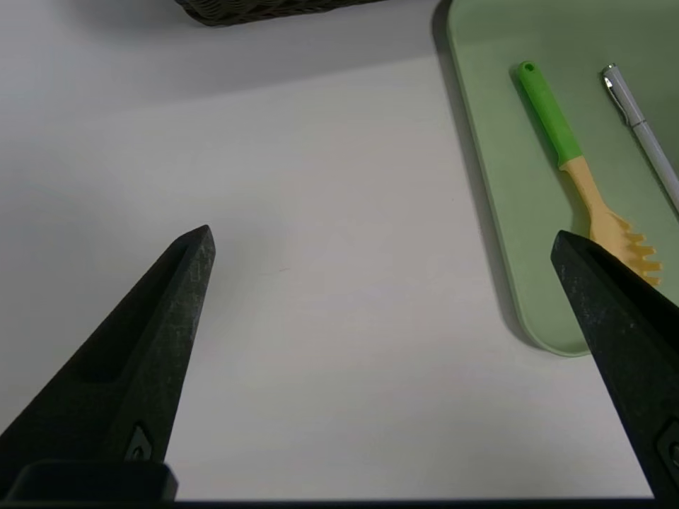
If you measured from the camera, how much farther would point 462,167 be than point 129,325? Close to 22.8cm.
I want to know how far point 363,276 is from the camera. It's about 30.2cm away.
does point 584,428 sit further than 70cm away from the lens No
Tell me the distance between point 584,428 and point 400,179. About 20.4cm, straight-line.
